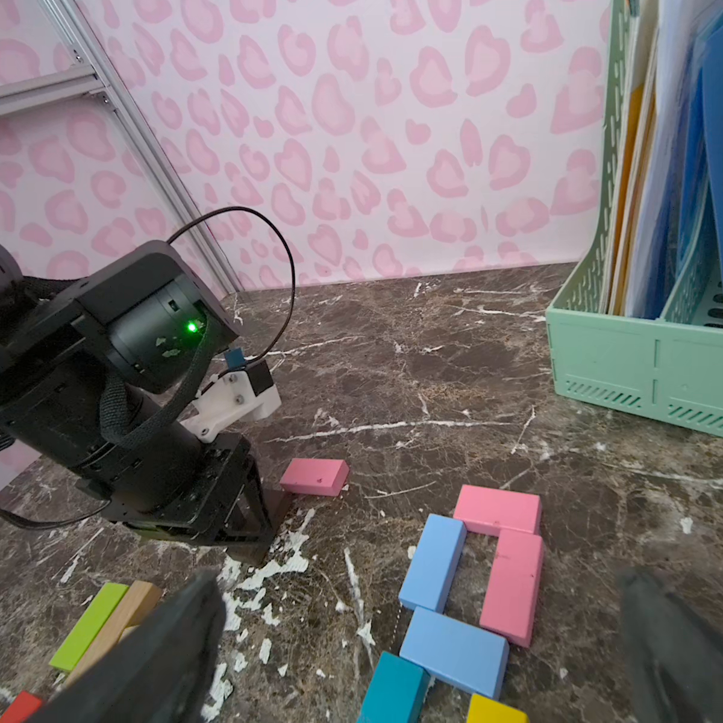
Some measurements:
Q: How far is it from the fingertips to the pink wooden block near (312,475)? Measure in m.
A: 0.307
Q: Looking through the gripper camera, what's the vertical distance between the gripper's aim line and the bottom light blue block near (461,654)? Measure in m.
A: 0.162 down
Q: Looking down the gripper's axis, how far ahead of the tips is the bottom light blue block near (461,654)? Measure in m.
A: 0.080
